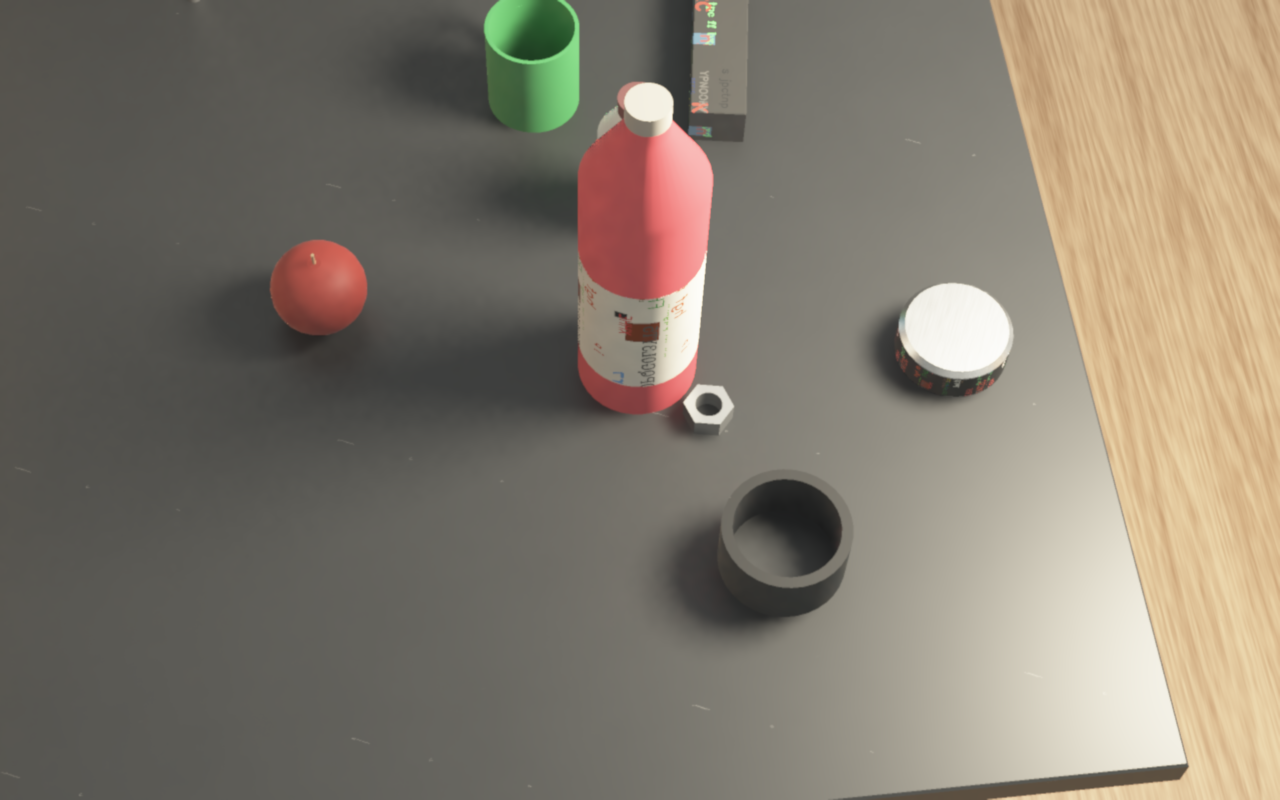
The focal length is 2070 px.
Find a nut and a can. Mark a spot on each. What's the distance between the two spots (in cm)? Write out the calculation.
Nut: pixel (711, 398), depth ≈ 152.3 cm
Can: pixel (953, 339), depth ≈ 152.4 cm
Difference in the image plane ≈ 18.4 cm
Depth difference = 152.4 - 152.3 = 0.1 cm
Total distance = sqrt(difference in the image plane^2 + depth difference^2) = sqrt(18.4^2 + 0.1^2) = 18.4 cm
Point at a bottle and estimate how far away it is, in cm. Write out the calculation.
Pixel: (641, 256)
Opposite edges: (578, 248), (705, 248)
Size in the image = 705 - 578 = 127 px
Physical size ≈ 8.5 cm
Depth = focal length * physical size / size in the image = 2070 * 8.5 / 127 = 138.5 cm
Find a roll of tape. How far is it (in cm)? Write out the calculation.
Pixel: (794, 499)
Opposite edges: (770, 615), (798, 471)
Size in the image = sqrt((798 - 770)^2 + (615 - 471)^2) = 147 px
Physical size ≈ 10.3 cm
Depth = focal length * physical size / size in the image = 2070 * 10.3 / 147 = 145.0 cm
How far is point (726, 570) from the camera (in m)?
1.439
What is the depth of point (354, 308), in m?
1.521
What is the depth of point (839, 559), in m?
1.416
